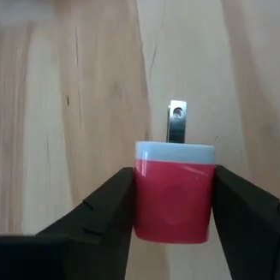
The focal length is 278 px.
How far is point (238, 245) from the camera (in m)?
0.079
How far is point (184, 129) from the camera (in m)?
0.108
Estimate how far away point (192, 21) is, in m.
0.141
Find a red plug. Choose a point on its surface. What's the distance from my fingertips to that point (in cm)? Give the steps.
Where the fingertips would meet: at (174, 176), depth ≈ 11.0 cm
Red plug: at (171, 192), depth ≈ 9.4 cm
Ahead = object depth - fingertip depth = 9.4 - 11.0 = -1.6 cm
Right of the fingertips ≈ -0.2 cm
Down from the fingertips ≈ 0.3 cm
Distance = sqrt(ahead^2 + right^2 + down^2) = sqrt((-1.6)^2 + (-0.2)^2 + 0.3^2) = 1.6 cm
